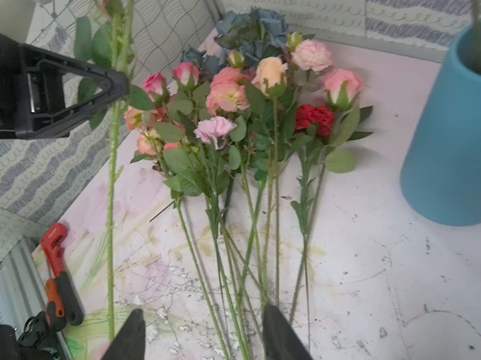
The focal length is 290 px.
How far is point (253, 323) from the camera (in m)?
0.383
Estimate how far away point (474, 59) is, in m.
0.228
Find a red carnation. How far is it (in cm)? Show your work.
Location: (310, 115)
Opposite edges: (295, 114), (333, 124)
Size in pixels = √((333 − 295)² + (124 − 114)²) = 39 px
Real size ≈ 5.5 cm
Distance = focal length × real size ÷ size in pixels = 290 × 5.5 ÷ 39 = 40.9 cm
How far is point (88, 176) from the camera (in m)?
0.734
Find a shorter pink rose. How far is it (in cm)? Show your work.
Location: (313, 55)
Opposite edges: (292, 53), (331, 57)
Size in pixels = √((331 − 292)² + (57 − 53)²) = 39 px
Real size ≈ 5.9 cm
Distance = focal length × real size ÷ size in pixels = 290 × 5.9 ÷ 39 = 43.9 cm
